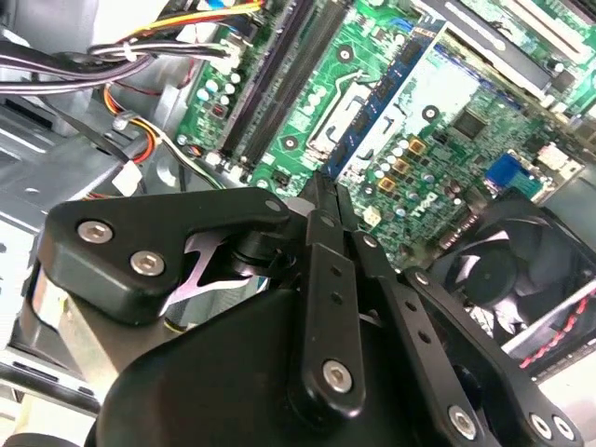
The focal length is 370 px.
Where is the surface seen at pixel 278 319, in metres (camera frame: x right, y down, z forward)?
(-0.004, 0.022, 0.081)

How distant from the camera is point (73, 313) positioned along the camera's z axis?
7.2 cm

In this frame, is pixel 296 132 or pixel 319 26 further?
pixel 296 132

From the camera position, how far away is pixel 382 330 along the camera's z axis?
3.65 inches

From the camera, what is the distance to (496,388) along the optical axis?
9.0 cm

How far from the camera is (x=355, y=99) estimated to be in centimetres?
25.9

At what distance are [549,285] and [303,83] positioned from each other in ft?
0.635

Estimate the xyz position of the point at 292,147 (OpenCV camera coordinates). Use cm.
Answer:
(-0.3, -5.7, 28.7)

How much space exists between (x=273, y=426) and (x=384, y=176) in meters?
0.252

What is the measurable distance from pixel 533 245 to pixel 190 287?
0.195 m

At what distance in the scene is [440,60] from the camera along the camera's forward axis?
24.8 cm

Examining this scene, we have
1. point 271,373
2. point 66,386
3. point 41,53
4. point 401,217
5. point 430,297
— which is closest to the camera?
point 271,373

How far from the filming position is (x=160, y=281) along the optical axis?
73 mm

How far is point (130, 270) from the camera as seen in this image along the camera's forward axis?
0.234 feet

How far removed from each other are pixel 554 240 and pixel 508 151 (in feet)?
0.345

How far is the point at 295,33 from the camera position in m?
0.243

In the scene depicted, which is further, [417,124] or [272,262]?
[417,124]

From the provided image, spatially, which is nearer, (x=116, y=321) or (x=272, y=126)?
(x=116, y=321)

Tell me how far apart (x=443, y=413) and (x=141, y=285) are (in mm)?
61

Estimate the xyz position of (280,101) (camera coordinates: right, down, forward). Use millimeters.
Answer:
(-12, -86, 267)

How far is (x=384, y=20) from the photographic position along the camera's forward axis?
23.8cm

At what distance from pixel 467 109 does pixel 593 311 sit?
0.155 meters

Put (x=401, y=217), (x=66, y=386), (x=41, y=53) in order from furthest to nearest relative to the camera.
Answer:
(x=401, y=217) > (x=66, y=386) > (x=41, y=53)
